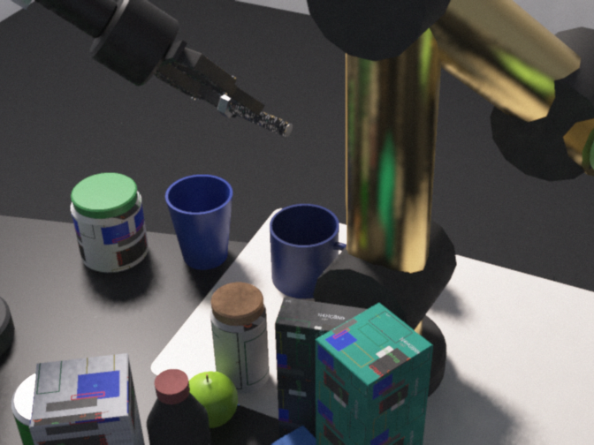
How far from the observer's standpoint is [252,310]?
94.4cm

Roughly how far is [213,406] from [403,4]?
18.10 inches

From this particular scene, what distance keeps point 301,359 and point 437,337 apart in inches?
8.35

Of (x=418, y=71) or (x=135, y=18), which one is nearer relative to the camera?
(x=418, y=71)

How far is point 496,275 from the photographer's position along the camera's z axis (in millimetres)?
1160

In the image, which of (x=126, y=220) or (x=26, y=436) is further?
(x=126, y=220)

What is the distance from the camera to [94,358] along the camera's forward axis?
76.3 centimetres

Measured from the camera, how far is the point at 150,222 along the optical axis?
2766 mm

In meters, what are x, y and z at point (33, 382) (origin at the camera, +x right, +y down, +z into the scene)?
(-0.256, 0.156, 0.883)

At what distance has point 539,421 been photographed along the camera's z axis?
0.976m

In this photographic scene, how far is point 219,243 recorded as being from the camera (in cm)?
115.8

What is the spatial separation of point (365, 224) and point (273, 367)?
0.248 m

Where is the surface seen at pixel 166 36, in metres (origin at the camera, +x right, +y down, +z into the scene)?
(-0.124, -0.177, 0.870)

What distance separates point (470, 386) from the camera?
1.016 metres

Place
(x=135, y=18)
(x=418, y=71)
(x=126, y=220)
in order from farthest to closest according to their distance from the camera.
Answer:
(x=126, y=220) → (x=135, y=18) → (x=418, y=71)

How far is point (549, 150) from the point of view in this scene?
34.18 inches

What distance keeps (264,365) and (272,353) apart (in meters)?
0.061
